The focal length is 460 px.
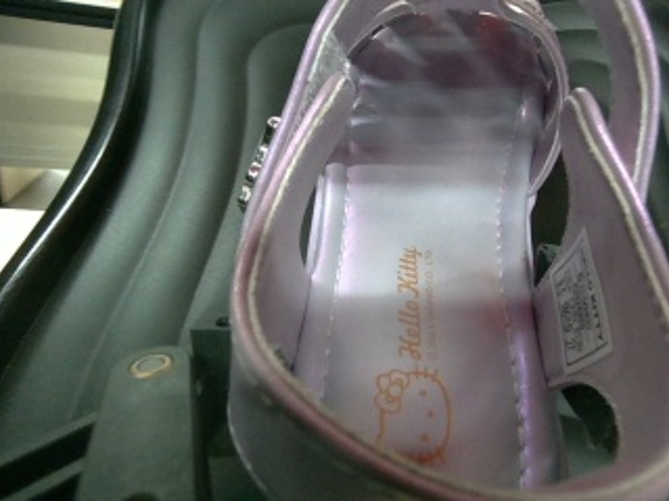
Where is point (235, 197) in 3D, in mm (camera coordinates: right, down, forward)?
(-33, -18, 154)

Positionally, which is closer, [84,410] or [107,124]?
[84,410]

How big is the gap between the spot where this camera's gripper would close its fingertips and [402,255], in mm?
15

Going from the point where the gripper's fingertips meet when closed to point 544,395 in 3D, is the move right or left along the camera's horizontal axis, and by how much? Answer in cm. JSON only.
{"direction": "right", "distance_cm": 2.0}

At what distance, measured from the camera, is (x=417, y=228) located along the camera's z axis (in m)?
0.104

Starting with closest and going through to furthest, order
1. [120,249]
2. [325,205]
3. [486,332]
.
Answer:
1. [486,332]
2. [325,205]
3. [120,249]

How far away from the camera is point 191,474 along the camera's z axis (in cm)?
5.3

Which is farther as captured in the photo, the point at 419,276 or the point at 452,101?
the point at 452,101

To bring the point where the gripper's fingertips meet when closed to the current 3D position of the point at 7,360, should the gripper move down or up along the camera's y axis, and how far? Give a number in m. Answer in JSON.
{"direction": "down", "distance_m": 0.020}

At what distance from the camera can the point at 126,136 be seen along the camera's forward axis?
0.159m

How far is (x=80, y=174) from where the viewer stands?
0.471ft

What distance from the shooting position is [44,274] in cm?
12.9

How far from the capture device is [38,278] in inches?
5.03

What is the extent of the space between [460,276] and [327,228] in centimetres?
3.3

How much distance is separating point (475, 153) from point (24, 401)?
12.8cm

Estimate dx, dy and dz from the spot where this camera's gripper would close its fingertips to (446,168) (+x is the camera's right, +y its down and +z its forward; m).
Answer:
(0.010, -0.029, 0.003)

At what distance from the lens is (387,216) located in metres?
0.107

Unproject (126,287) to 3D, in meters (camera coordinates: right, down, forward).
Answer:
(-0.059, 0.010, 0.135)

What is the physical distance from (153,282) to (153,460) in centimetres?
8.8

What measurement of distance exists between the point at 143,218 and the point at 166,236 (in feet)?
0.034

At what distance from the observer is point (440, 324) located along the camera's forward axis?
90mm

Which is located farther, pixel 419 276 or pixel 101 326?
pixel 101 326

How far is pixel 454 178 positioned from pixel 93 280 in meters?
0.104

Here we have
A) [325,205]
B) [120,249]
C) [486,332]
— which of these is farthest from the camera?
[120,249]

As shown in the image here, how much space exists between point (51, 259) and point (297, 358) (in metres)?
0.083

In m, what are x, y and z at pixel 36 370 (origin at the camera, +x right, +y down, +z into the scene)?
(-0.075, 0.030, 0.120)

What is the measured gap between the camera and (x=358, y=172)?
11.9cm
